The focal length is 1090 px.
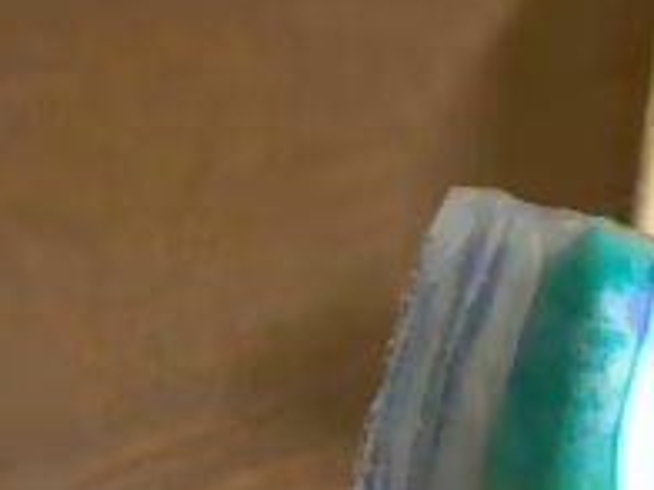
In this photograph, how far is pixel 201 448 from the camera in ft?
0.88

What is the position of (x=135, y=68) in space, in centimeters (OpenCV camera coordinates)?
(-4.3, -4.0, 26.2)

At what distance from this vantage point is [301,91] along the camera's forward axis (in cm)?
26.3

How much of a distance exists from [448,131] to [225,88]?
53 millimetres

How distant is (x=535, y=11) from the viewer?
263mm

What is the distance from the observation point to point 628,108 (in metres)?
0.27

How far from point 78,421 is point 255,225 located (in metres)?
0.06

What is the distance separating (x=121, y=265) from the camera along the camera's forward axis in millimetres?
264

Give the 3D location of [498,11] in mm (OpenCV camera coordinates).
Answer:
(42, -56, 263)

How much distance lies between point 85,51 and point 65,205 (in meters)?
0.04

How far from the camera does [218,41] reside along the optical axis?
26.2 cm

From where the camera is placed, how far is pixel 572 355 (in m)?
0.08

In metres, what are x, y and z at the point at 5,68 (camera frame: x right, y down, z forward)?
(-0.071, -0.039, 0.261)

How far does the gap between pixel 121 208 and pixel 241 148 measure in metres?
0.03

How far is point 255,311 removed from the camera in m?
0.27

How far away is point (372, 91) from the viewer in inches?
10.36

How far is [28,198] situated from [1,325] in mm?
30
